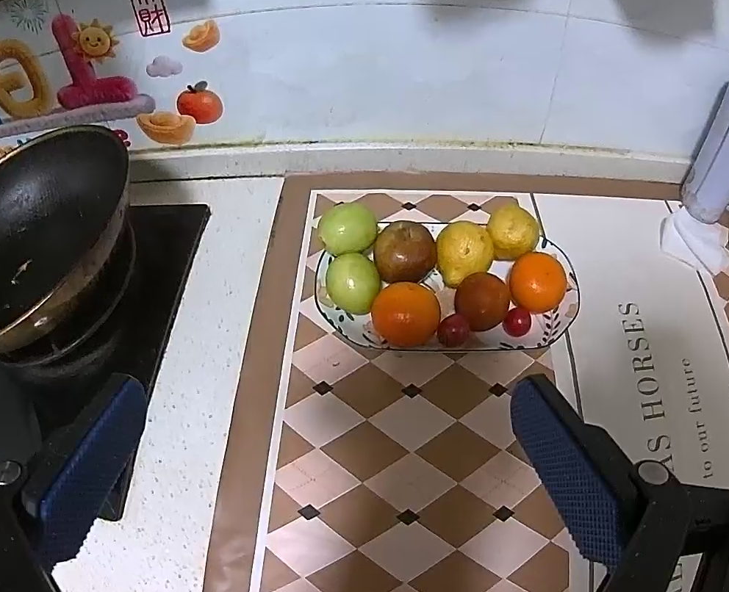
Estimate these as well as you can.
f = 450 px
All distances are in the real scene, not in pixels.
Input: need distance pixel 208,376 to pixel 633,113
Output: Around 61.6 cm.
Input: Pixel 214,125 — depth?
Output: Around 54.2 cm.
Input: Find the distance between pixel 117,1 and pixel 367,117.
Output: Around 34.1 cm.
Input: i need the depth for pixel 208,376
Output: Around 43.3 cm.
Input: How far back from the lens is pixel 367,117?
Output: Around 53.1 cm.
